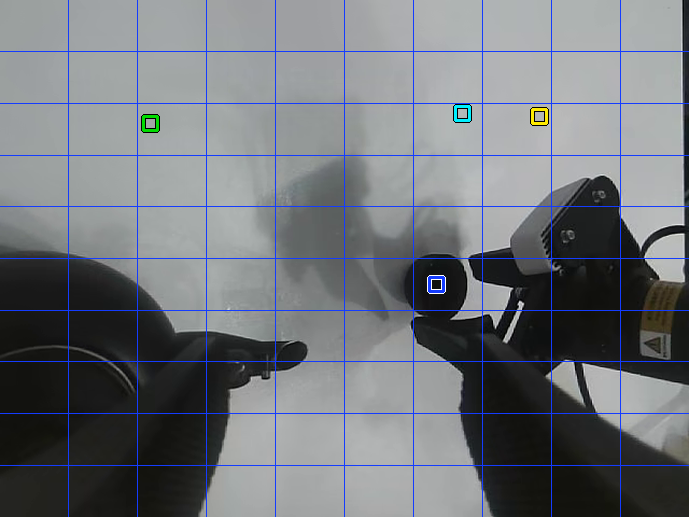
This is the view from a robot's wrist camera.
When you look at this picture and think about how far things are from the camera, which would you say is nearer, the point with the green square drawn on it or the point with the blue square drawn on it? the point with the green square drawn on it
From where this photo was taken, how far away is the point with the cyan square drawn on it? about 45.3 cm
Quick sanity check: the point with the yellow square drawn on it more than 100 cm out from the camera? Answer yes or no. no
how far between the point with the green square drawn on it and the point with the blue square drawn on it about 19.9 cm
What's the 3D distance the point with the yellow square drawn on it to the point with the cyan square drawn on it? about 8.3 cm
